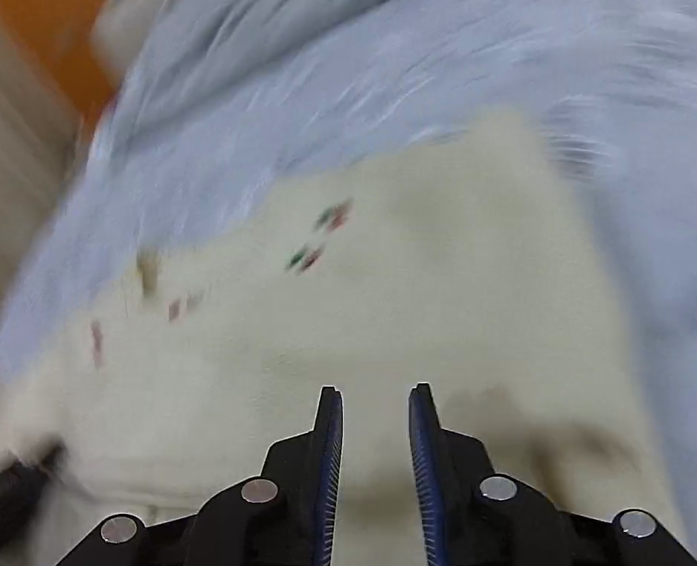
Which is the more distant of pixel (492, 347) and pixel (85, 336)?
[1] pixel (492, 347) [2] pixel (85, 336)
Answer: [2]
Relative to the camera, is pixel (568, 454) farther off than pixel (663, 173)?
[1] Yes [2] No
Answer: [2]
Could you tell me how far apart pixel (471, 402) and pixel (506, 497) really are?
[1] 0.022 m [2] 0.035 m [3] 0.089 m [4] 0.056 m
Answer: [3]
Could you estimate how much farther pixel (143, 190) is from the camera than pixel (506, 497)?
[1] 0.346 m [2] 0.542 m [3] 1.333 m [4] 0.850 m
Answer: [2]
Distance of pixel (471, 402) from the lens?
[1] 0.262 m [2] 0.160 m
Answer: [2]
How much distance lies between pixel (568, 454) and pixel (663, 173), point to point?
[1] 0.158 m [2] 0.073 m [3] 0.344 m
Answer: [1]
